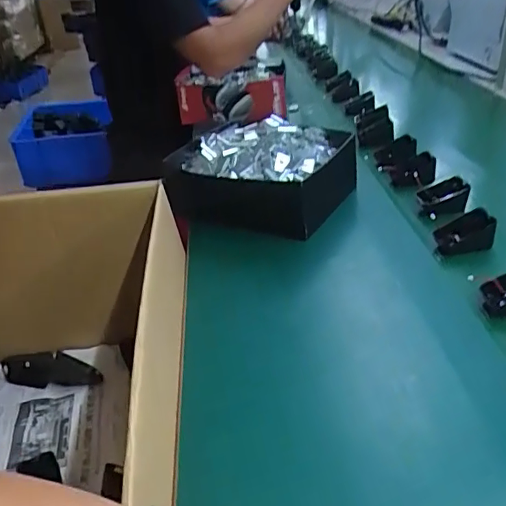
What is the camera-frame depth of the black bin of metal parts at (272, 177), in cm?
75.3
